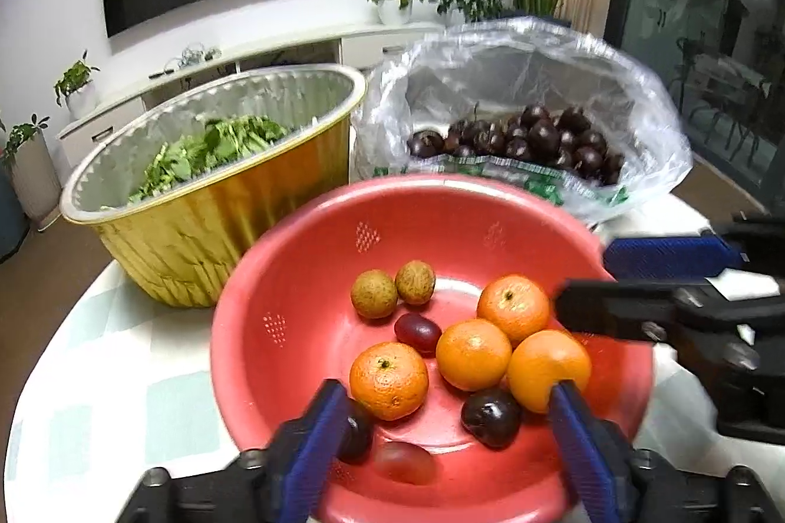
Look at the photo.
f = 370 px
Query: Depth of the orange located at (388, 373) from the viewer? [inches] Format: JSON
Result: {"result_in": 6.2}
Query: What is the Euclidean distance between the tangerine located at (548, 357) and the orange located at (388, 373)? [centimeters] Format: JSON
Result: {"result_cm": 7.1}
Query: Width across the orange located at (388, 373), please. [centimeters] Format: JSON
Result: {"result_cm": 3.6}
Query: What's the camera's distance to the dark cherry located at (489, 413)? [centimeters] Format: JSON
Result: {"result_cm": 15.5}
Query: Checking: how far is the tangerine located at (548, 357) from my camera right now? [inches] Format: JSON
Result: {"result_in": 6.0}
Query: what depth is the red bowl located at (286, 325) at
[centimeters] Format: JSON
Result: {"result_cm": 17.3}
